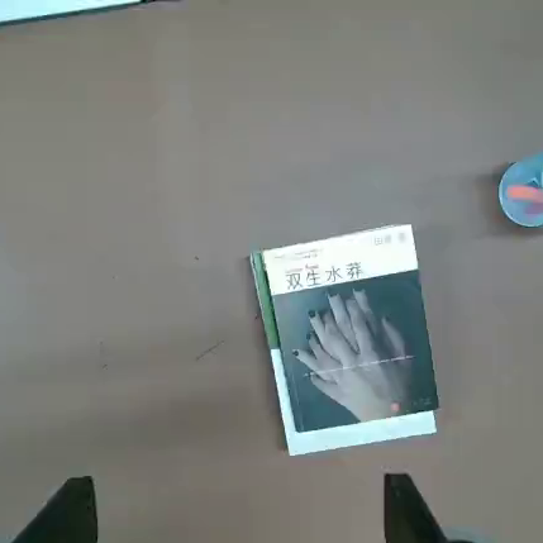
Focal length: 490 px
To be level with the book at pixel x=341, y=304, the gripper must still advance 15.5 inches.
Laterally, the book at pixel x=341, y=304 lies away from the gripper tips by 3.3 inches right.
